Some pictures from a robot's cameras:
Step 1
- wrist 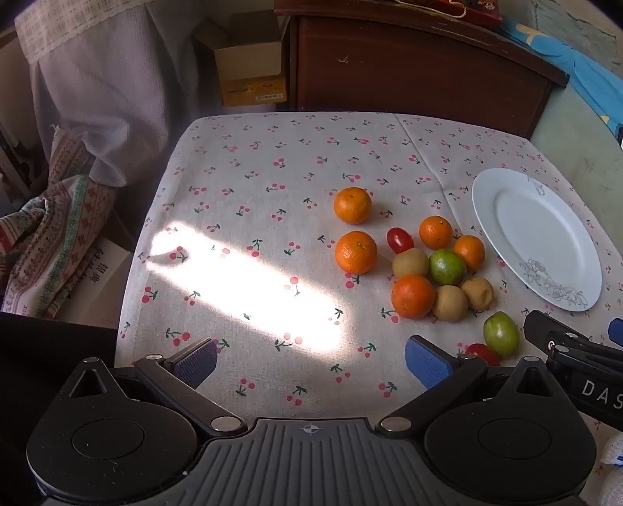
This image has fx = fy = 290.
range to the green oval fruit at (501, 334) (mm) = 174
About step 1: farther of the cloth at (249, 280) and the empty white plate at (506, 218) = empty white plate
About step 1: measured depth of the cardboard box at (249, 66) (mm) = 427
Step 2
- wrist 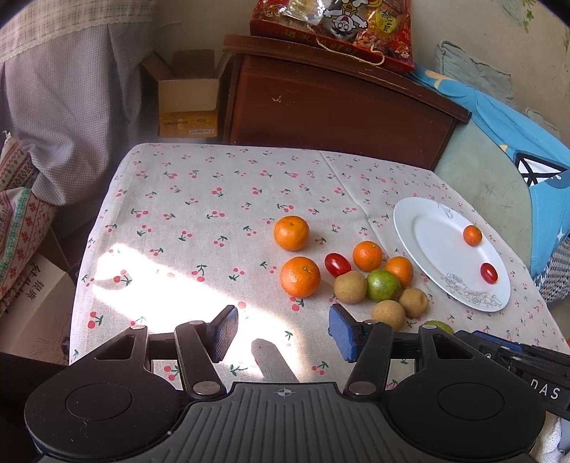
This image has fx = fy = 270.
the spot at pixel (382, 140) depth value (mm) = 449
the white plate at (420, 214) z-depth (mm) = 342
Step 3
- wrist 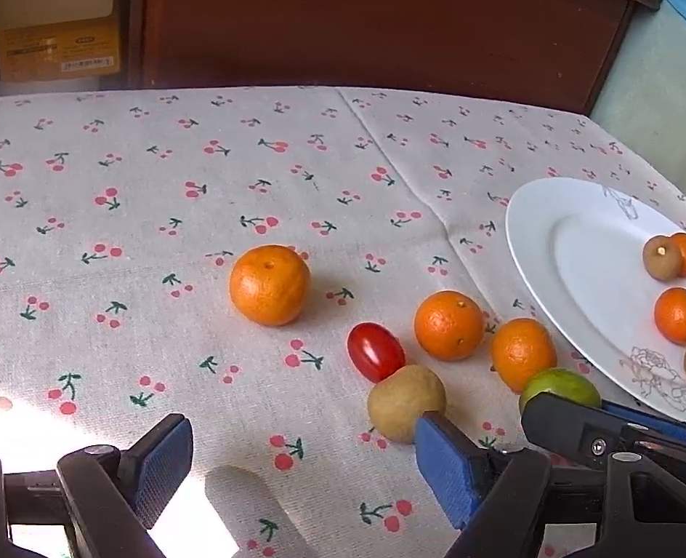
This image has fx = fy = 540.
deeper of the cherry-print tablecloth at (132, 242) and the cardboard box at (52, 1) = cardboard box
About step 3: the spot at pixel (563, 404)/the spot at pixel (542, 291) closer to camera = spot at pixel (563, 404)
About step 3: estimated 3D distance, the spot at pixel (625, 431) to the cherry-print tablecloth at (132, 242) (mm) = 212
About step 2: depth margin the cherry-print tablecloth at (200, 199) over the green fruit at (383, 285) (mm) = 60
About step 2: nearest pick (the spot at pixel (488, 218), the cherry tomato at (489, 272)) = cherry tomato at (489, 272)
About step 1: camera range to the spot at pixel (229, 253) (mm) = 228
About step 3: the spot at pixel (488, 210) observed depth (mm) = 315
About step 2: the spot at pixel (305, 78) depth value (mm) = 349
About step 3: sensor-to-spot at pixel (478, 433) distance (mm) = 204
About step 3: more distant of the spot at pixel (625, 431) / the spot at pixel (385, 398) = spot at pixel (385, 398)
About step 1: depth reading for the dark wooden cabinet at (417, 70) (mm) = 331
